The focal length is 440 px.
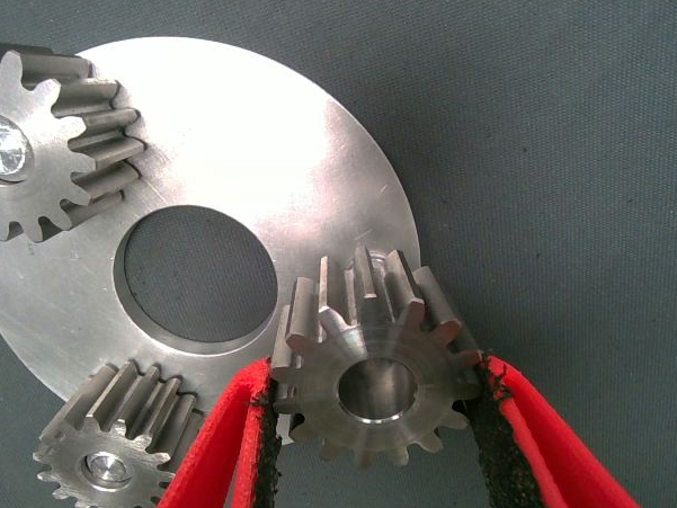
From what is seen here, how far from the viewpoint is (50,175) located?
9.3 cm

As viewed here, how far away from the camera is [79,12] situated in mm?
112

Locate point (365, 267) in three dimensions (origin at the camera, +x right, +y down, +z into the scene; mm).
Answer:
(6, 3, 94)

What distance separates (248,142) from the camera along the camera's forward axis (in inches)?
4.61

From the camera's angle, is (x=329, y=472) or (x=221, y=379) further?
(x=329, y=472)

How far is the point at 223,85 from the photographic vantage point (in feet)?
0.368

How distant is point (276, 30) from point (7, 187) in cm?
7.4

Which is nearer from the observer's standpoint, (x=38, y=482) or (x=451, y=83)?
(x=451, y=83)

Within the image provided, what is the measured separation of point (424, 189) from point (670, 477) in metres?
0.159

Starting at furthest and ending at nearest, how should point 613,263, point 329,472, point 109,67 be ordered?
1. point 329,472
2. point 613,263
3. point 109,67

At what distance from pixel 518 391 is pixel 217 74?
0.100 meters

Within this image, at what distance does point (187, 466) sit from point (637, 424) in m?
0.169

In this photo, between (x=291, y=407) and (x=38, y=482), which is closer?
(x=291, y=407)

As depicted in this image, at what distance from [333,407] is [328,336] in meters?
0.015

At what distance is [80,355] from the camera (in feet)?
0.460

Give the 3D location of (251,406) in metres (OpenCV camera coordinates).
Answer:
(-0.016, 0.028, 0.079)

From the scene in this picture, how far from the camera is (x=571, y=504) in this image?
65 mm

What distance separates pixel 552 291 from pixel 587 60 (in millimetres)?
68

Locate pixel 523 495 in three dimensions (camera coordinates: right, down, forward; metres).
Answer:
(0.029, 0.038, 0.067)

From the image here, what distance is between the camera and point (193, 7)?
0.112 metres

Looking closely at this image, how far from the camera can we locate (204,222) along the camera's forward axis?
13.2cm

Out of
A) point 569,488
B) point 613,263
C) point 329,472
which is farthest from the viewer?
point 329,472

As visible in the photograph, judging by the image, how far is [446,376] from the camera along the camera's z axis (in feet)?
0.270
